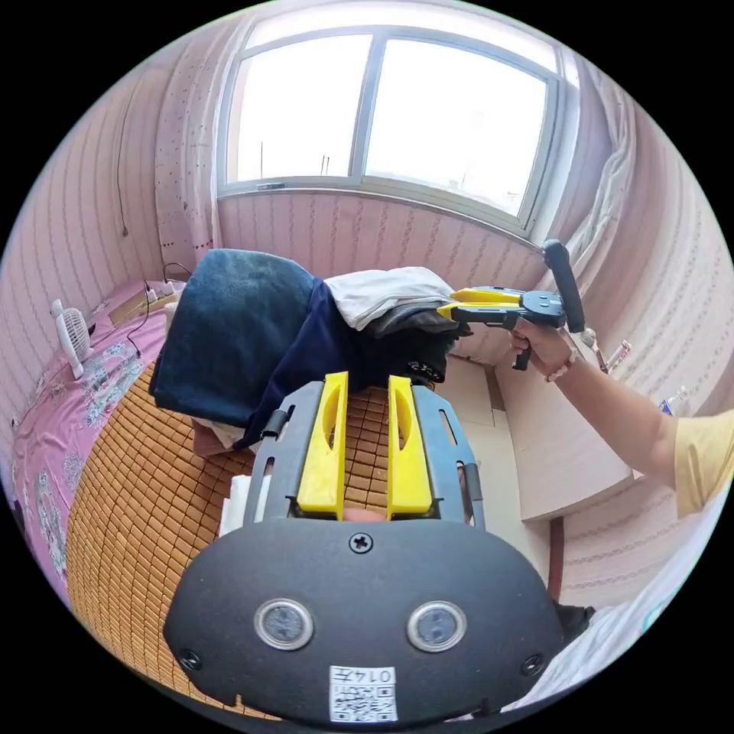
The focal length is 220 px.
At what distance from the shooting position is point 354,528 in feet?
0.161

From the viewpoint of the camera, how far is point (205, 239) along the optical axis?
108.5cm

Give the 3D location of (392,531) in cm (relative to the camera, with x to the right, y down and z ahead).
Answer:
(0.6, 4.2, 4.8)

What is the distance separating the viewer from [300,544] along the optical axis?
4.4 centimetres

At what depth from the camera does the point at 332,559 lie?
1.63 inches

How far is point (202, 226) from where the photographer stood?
40.03 inches

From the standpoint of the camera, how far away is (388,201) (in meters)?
0.875

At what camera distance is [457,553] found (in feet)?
0.138

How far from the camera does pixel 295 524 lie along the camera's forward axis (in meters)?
0.048

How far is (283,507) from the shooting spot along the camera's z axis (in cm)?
5.7

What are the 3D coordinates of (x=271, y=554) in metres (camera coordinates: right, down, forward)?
(-0.025, 0.046, 0.040)

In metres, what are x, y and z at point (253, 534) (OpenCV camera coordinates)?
(-0.032, 0.044, 0.045)
